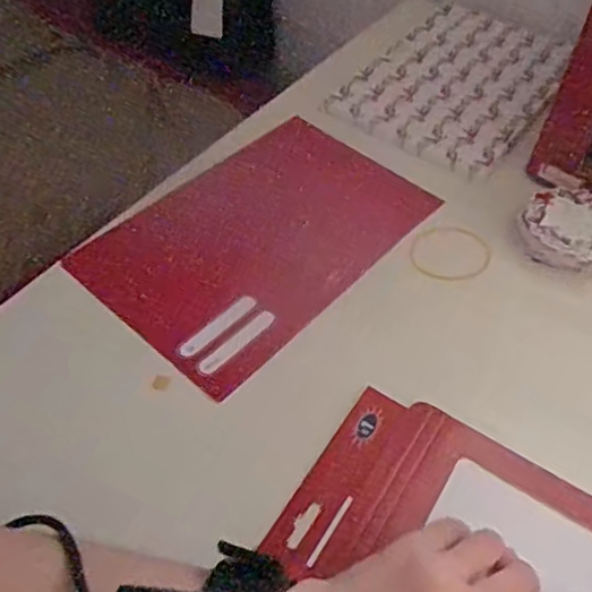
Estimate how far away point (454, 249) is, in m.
0.500
